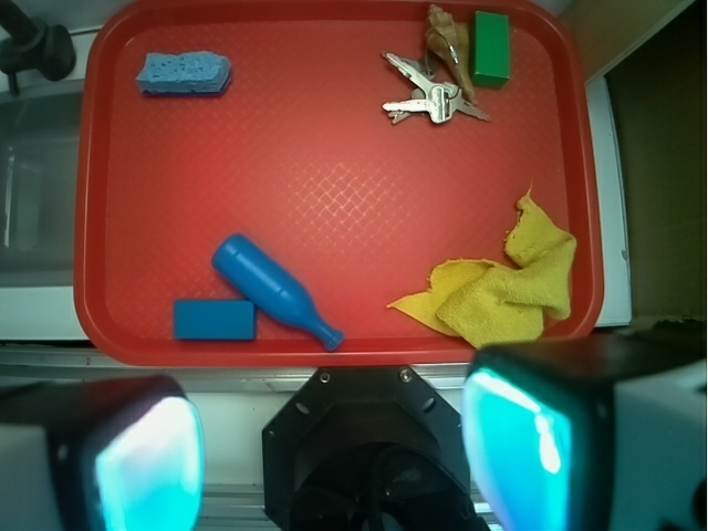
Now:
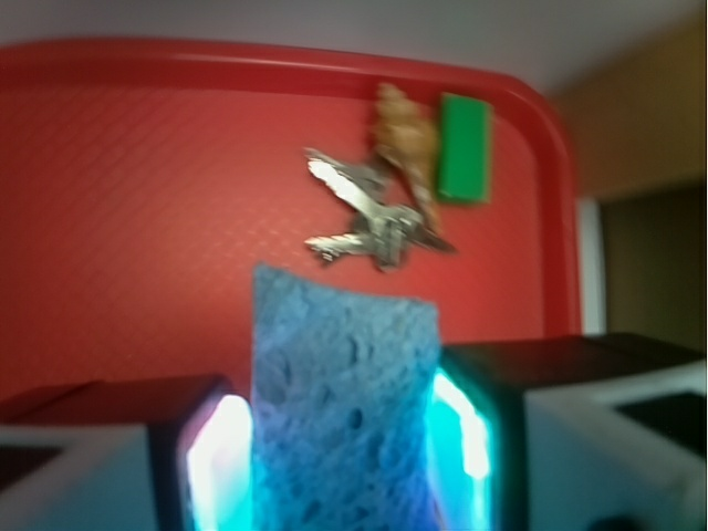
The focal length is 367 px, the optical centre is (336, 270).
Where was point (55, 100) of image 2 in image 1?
[228, 27]
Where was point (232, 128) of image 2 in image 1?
[335, 41]
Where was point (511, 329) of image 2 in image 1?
[536, 176]
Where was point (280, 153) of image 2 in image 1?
[365, 54]
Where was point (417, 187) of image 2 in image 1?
[457, 71]
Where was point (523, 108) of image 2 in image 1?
[536, 20]
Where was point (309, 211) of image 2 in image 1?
[383, 90]
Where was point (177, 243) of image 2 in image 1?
[300, 108]
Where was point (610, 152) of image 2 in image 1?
[600, 40]
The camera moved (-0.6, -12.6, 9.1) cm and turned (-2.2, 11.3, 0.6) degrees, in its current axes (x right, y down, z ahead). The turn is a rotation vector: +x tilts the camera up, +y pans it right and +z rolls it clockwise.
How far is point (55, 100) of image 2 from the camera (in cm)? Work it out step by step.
In image 1: (228, 27)
Lens distortion: too large to triangulate
Depth by eye ≈ 16.8 cm
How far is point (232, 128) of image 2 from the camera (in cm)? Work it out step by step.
In image 1: (335, 41)
Lens distortion: too large to triangulate
Depth by eye ≈ 18.8 cm
